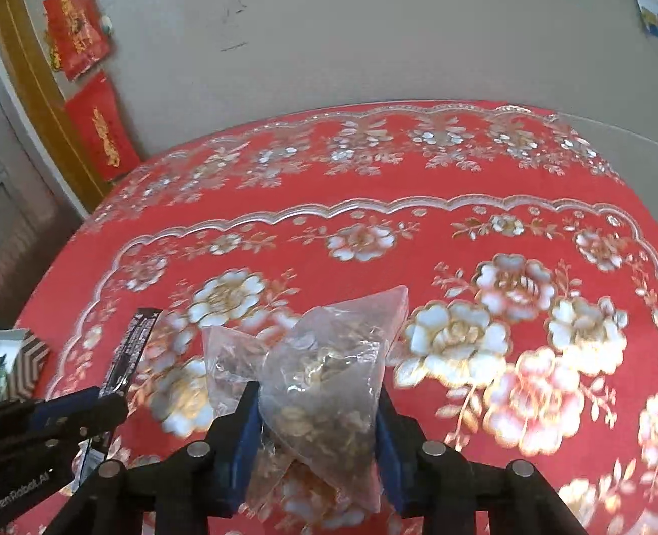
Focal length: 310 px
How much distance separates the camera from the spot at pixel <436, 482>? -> 6.0 cm
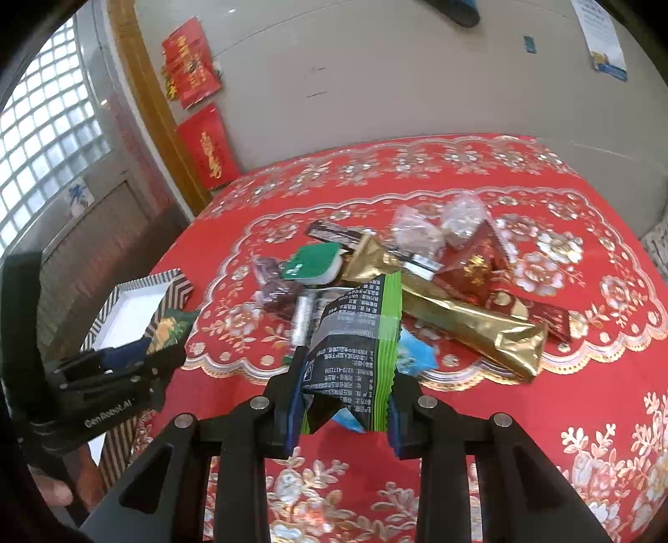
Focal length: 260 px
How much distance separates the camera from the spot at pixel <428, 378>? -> 16.8 cm
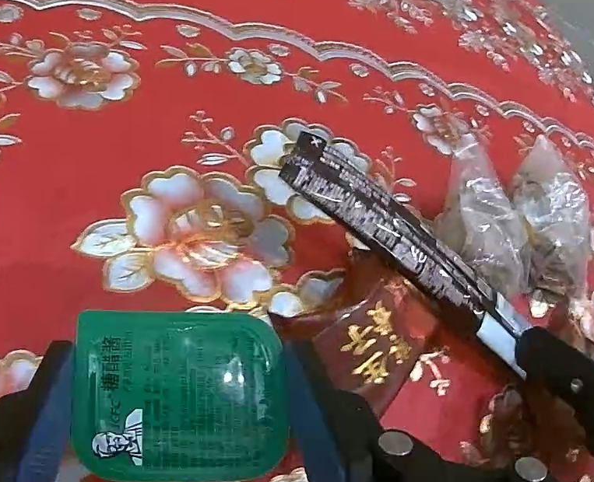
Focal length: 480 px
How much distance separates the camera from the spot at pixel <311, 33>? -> 26.7 cm
